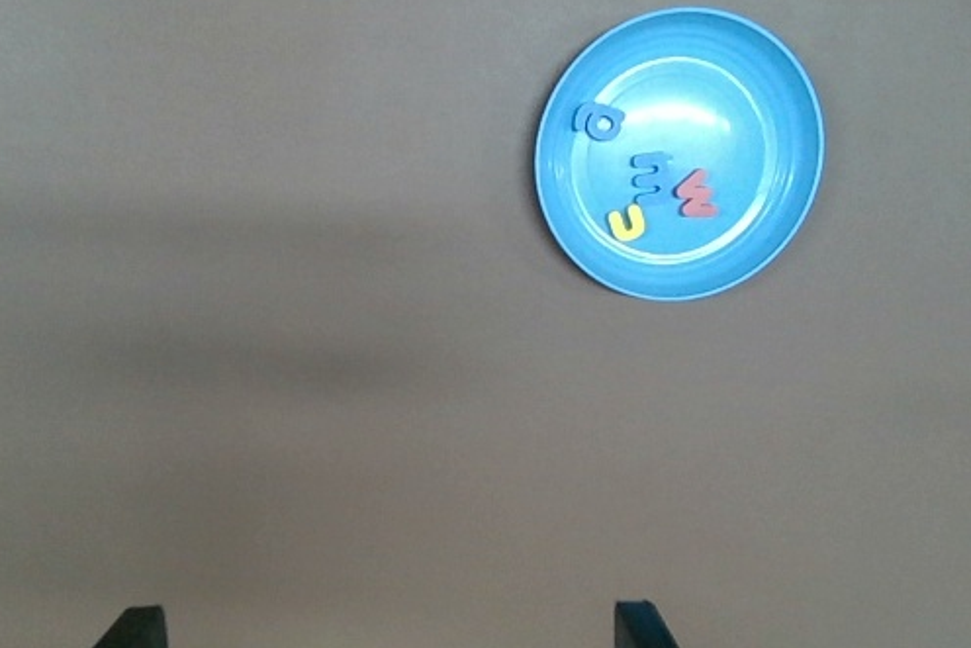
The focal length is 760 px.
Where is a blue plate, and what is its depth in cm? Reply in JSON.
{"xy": [680, 149], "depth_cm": 53.2}
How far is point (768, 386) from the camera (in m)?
0.580
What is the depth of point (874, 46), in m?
0.516
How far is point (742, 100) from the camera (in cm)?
52.1
